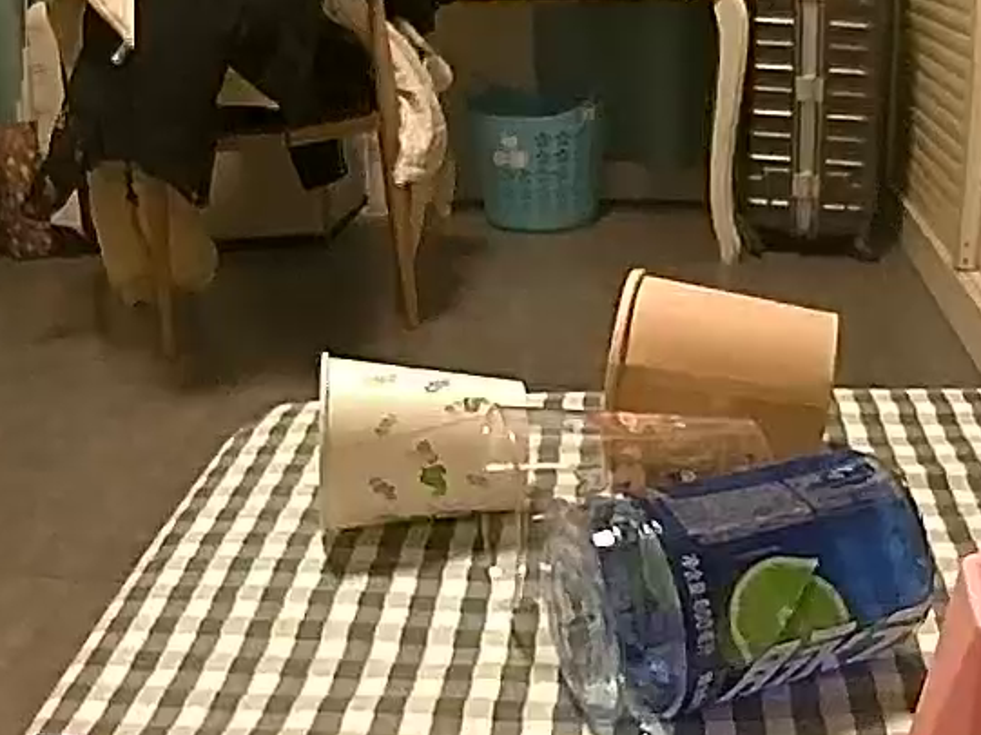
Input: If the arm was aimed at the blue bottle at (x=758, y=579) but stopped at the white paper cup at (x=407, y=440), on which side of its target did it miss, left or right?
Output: Left
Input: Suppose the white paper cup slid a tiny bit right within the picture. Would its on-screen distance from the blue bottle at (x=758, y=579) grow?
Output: No
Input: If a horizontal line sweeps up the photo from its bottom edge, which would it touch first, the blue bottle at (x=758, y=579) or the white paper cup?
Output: The blue bottle
